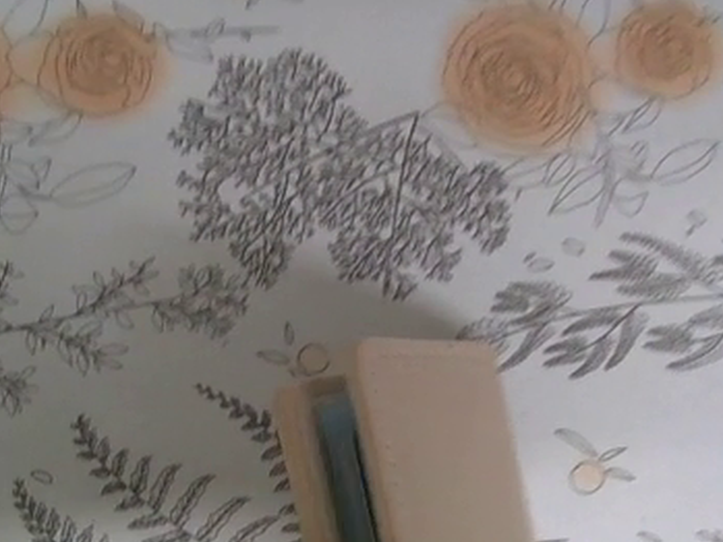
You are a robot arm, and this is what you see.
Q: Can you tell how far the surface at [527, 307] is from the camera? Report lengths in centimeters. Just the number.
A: 20
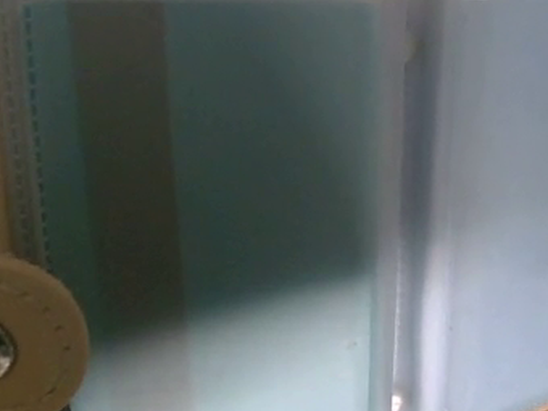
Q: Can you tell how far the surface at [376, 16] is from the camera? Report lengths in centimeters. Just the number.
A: 10
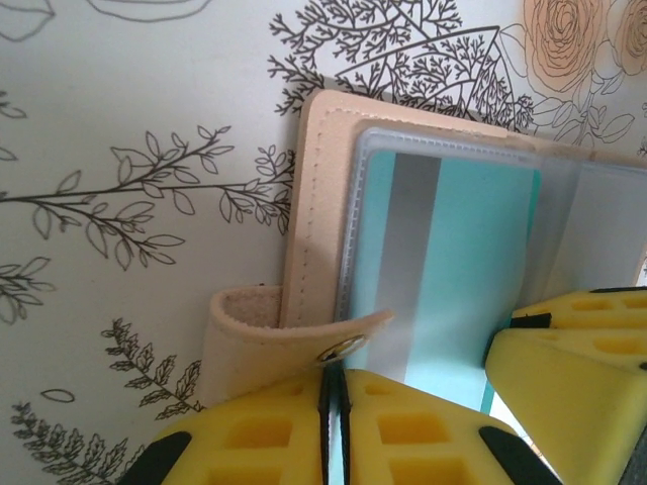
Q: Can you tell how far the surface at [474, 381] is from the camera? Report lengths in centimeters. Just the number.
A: 12
